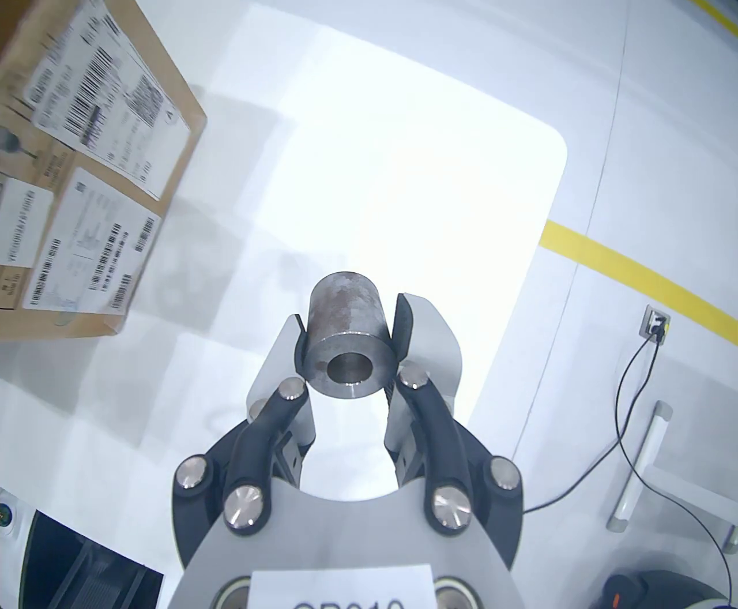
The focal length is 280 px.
distance between the grey metal cylinder at (348,340) and the point at (616,491): 1.38 meters
the grey metal cylinder at (348,340) depth (from camera): 0.10 meters
distance from camera to the box at (87,172): 0.18 meters
the point at (335,39) z distance from camera: 0.29 meters
